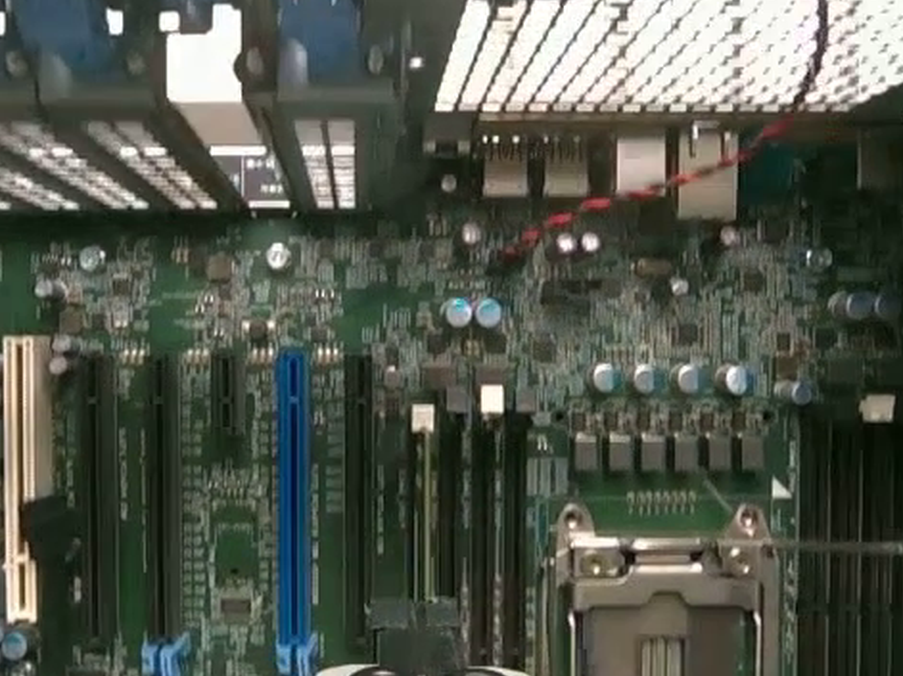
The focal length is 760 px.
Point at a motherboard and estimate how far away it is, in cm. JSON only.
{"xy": [307, 429], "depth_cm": 23.4}
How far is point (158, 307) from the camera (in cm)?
23.8
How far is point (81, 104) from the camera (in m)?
0.131
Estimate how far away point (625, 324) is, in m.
0.238
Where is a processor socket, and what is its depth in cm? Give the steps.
Position in the image: (673, 615)
Edges: (568, 620), (779, 620)
Span in pixels = 779 - 568 = 211 px
True span ≈ 6.8 cm
Depth = focal length × true span / span in pixels = 760 × 6.8 / 211 = 24.5 cm
